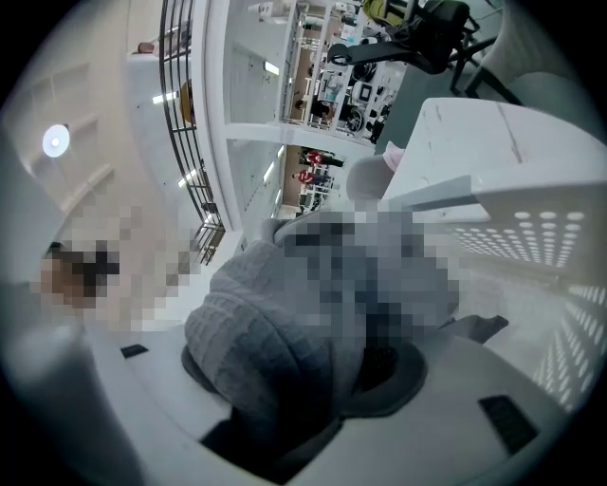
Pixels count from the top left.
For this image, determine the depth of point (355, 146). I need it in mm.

1893 millimeters from the camera.

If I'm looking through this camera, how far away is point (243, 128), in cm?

Roughly 178.2 centimeters from the viewpoint.

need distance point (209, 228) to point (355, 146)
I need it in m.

That's roughly 4.197 meters.

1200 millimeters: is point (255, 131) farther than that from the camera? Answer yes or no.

yes

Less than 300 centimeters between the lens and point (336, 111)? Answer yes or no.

yes

